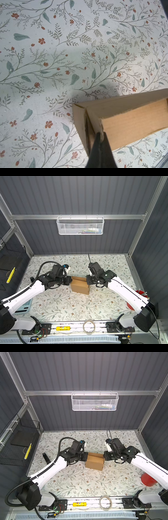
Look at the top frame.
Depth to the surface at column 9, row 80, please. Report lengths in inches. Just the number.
9.7

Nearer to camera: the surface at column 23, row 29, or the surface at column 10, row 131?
surface at column 10, row 131

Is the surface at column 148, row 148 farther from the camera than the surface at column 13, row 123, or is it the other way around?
surface at column 148, row 148

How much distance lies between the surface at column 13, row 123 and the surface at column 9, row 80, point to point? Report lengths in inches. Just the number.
3.5

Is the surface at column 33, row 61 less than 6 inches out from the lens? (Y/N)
N

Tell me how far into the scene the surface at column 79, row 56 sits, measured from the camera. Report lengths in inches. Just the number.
11.4

